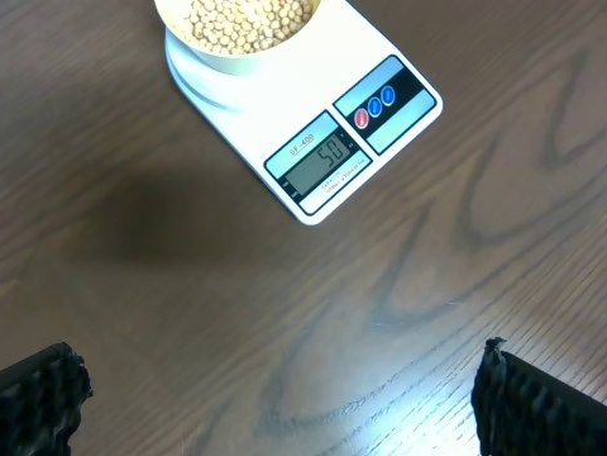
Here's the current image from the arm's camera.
which way in the cam pic up or down so the jaws face the pale yellow bowl at (x=256, y=61)
Up, in its own frame.
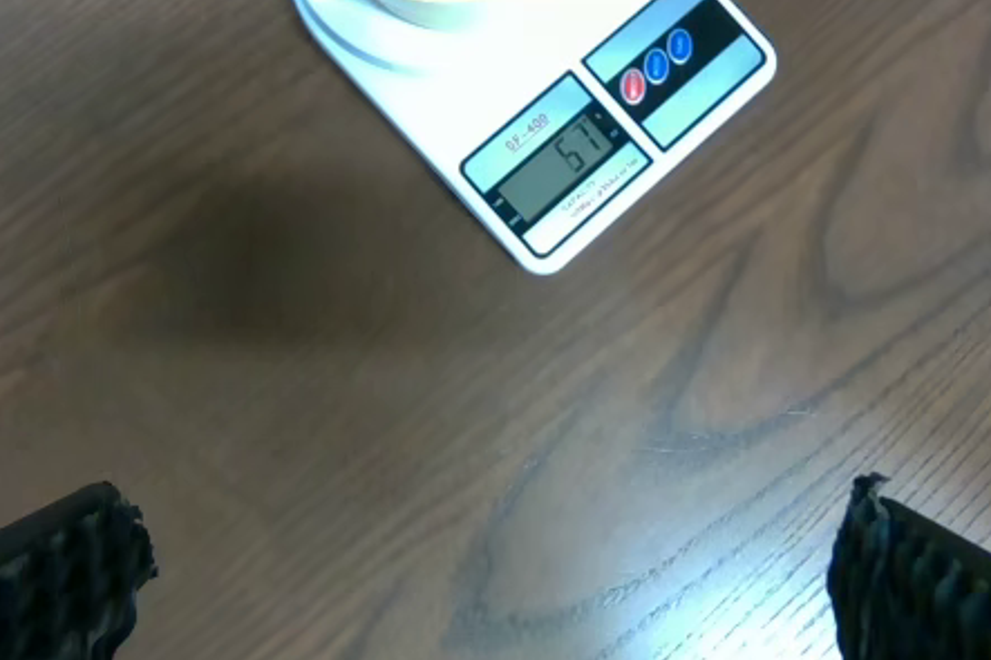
which way in the cam pic up or down so the jaws face the pale yellow bowl at (x=446, y=10)
Up, in its own frame.
